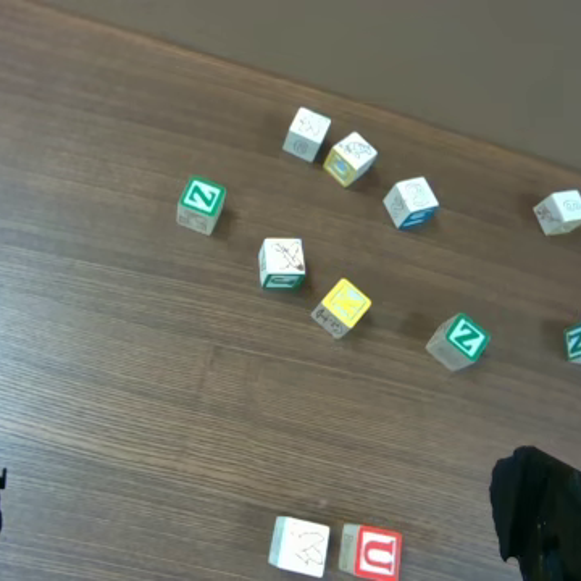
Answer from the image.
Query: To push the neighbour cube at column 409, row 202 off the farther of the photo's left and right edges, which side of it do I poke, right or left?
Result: right
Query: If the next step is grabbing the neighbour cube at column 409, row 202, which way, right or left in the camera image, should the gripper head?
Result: right
